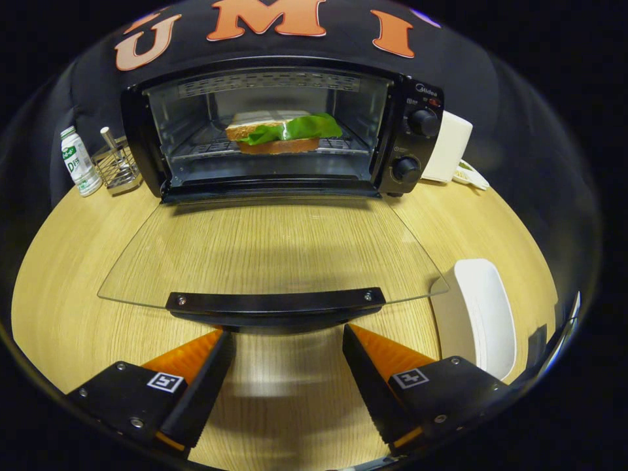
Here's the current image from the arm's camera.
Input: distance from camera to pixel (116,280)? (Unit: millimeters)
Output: 137 millimetres
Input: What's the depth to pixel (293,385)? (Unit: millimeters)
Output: 112 millimetres
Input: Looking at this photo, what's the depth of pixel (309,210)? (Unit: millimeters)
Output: 250 millimetres
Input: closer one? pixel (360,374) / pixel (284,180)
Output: pixel (360,374)
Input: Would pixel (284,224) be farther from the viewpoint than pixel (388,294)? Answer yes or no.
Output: yes
